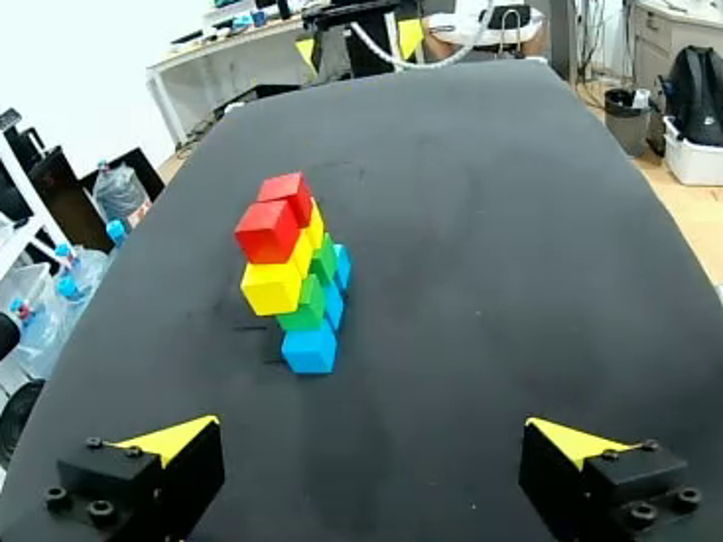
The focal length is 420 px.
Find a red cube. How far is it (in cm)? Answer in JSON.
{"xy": [268, 229], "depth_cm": 25.4}
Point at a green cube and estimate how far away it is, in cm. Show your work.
Position in the image: (308, 314)
Endpoints: (292, 331), (322, 289)
Span in pixels = √((322 − 292)² + (331 − 289)²) = 52 px
Actual span ≈ 3.8 cm
Distance = focal length × actual span / span in pixels = 420 × 3.8 / 52 = 30.7 cm
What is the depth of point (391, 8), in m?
0.388
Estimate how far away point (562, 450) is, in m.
0.081
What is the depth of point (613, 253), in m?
0.331
